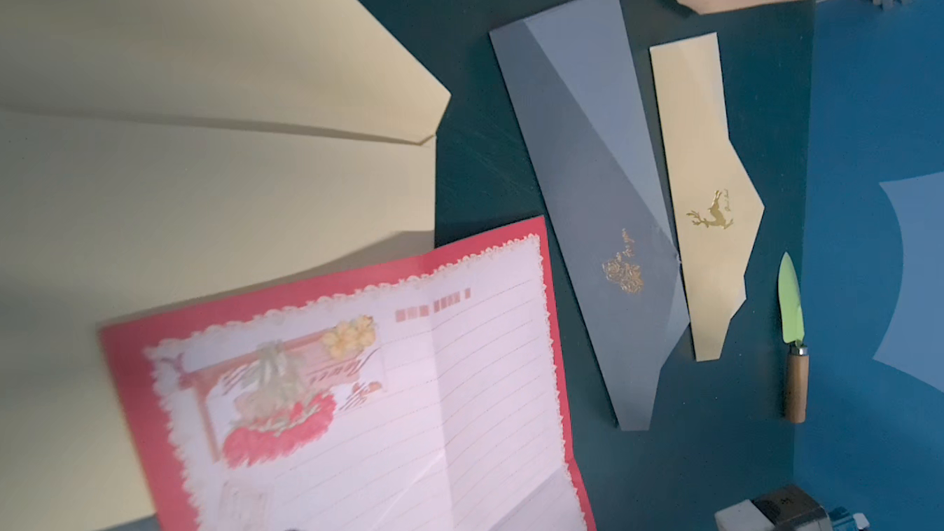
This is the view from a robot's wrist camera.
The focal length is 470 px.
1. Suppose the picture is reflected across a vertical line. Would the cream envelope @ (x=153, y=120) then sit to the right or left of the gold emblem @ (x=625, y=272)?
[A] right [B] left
A
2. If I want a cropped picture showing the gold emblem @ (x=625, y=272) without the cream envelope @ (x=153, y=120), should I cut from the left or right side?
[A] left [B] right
A
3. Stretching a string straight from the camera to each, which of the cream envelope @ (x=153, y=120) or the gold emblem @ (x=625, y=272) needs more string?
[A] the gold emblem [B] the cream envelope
A
